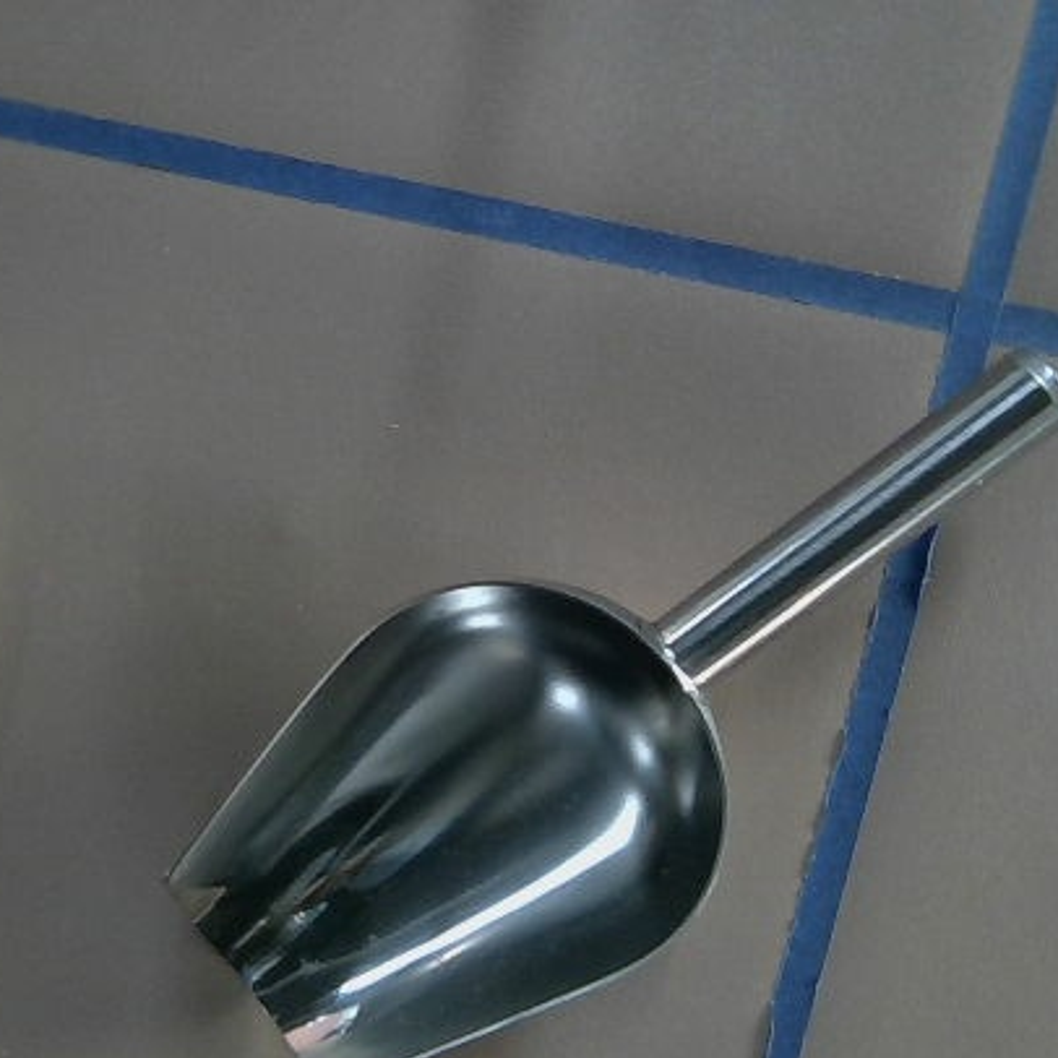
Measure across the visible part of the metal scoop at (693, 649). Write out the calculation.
Actual span ≈ 24.0 cm
Opposite edges: (254, 991), (1053, 371)
Span in pixels = √((1053 - 254)² + (991 - 371)²) = 1011 px
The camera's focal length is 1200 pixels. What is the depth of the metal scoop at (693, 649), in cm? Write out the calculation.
Depth = focal length · actual span / span in pixels = 1200 · 24.0 / 1011 = 28.5 cm
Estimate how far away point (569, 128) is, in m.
0.303
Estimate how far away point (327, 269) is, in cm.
31.2
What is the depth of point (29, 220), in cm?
32.1
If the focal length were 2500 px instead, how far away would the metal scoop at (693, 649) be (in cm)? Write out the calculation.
Depth = focal length · actual span / span in pixels = 2500 · 24.0 / 1011 = 59.3 cm
